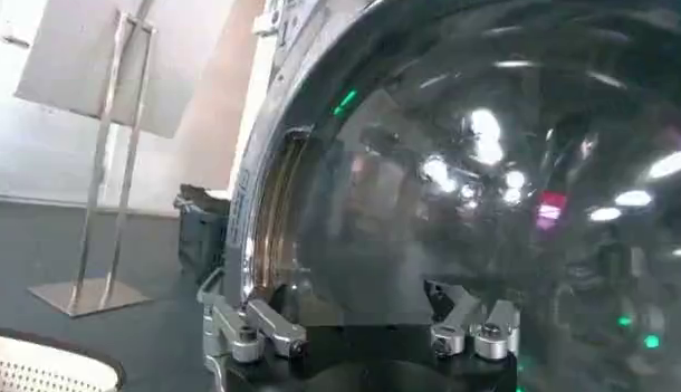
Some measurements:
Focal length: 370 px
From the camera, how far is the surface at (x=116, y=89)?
Roughly 1.33 metres

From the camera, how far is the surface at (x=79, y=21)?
Roughly 1.20 metres

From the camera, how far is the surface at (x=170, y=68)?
Roughly 1.48 metres

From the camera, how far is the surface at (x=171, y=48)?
Roughly 1.46 metres

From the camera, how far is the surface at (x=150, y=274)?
Roughly 1.76 metres

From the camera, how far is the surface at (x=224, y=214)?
Roughly 1.60 metres

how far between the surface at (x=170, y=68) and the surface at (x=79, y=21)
Roughly 0.33 metres

